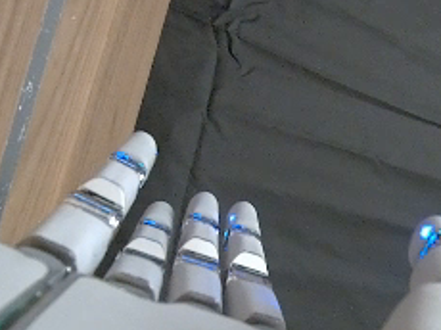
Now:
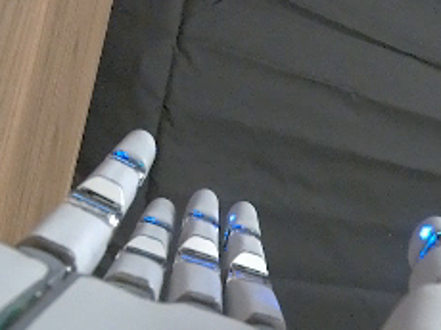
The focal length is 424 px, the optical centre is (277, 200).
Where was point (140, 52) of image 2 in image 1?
[171, 121]
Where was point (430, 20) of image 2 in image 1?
out of view
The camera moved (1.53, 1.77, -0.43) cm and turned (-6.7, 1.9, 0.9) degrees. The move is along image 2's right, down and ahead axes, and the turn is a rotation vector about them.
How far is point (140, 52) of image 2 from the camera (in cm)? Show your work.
Match in image 1: (171, 121)
Lens distortion: small, but non-square pixels can throw off triangulation
Estimated depth ≈ 56.8 cm
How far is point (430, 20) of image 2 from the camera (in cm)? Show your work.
Match in image 1: out of view, so can't triangulate
Estimated depth ≈ 71.2 cm
